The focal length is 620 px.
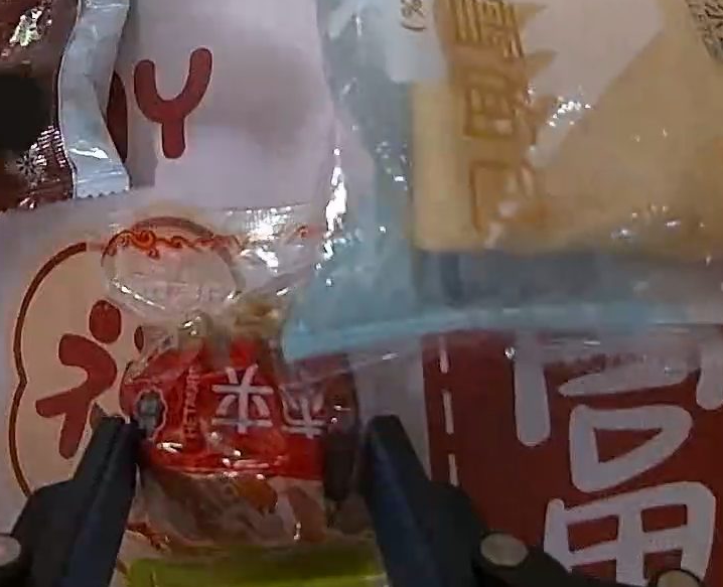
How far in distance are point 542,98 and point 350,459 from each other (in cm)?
7.8

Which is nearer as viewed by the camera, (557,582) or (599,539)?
(557,582)

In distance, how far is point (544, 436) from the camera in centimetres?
12.9

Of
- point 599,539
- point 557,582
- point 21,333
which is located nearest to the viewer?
point 557,582

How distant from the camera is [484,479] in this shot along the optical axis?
0.424 feet

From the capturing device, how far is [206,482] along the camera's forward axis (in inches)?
4.05

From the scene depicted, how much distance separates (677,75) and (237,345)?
107mm

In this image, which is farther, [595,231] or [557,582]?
[595,231]

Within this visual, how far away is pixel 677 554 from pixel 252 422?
10.3cm

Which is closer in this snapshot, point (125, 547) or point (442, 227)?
point (442, 227)

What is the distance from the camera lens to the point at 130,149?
5.97 inches

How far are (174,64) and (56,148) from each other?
0.130 feet

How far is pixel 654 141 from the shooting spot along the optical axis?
11.1 centimetres

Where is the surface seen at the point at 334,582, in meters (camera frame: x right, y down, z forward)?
(-0.003, 0.057, 0.113)

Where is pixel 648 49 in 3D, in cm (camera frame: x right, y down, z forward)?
(6.4, -5.0, 11.5)

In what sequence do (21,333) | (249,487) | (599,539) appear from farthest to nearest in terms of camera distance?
1. (21,333)
2. (599,539)
3. (249,487)

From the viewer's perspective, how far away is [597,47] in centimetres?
11.5

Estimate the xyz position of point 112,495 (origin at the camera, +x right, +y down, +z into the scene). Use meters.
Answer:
(-0.040, 0.034, 0.092)

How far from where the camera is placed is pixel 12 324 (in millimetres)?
147

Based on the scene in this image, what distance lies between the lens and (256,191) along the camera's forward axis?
0.478ft

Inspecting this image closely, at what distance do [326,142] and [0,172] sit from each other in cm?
9.3

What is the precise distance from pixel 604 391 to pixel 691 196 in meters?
0.046

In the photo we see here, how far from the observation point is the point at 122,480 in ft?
0.320
